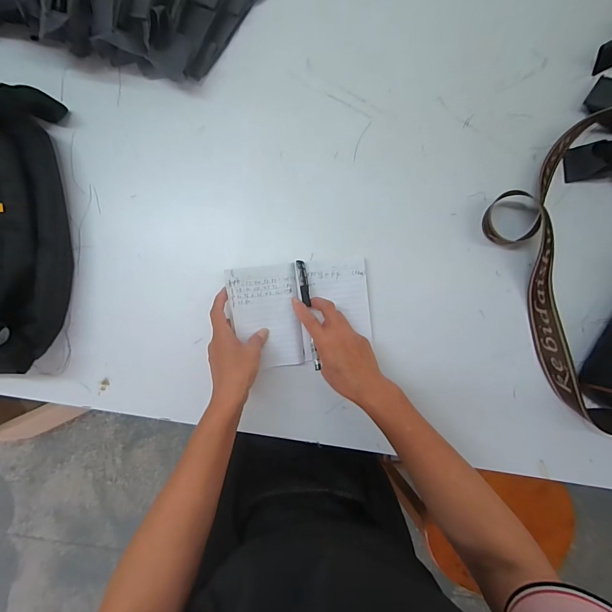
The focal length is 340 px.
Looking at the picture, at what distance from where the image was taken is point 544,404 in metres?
0.48

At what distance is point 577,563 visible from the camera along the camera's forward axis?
1.34 metres

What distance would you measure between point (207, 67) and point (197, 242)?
23.2 cm

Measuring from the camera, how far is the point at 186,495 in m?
0.32

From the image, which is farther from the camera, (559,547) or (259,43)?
(559,547)

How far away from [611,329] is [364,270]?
1.141ft

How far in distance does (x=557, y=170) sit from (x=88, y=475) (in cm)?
174.6

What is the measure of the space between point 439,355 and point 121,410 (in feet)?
1.52

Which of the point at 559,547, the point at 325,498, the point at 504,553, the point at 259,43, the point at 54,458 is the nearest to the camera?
the point at 504,553

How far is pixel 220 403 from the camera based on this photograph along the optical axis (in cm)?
35.9

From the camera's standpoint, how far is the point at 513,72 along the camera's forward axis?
1.596 feet

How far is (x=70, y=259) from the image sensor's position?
1.530ft

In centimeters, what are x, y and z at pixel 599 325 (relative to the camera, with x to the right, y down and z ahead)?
(41.3, 2.8, 47.7)

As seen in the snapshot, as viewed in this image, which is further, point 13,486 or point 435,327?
point 13,486

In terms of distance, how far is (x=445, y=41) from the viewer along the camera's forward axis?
1.570ft

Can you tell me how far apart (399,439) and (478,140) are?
1.387 feet

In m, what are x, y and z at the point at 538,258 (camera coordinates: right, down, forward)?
(0.310, -0.064, 0.453)

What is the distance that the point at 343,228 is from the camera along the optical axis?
0.47m

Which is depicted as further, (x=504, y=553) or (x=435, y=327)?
(x=435, y=327)

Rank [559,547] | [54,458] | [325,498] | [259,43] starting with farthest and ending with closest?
1. [54,458]
2. [559,547]
3. [259,43]
4. [325,498]

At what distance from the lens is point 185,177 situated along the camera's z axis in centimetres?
47.8

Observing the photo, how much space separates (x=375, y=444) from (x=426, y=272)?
0.25m

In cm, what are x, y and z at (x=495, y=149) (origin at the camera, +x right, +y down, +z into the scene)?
(26.9, -22.2, 48.1)
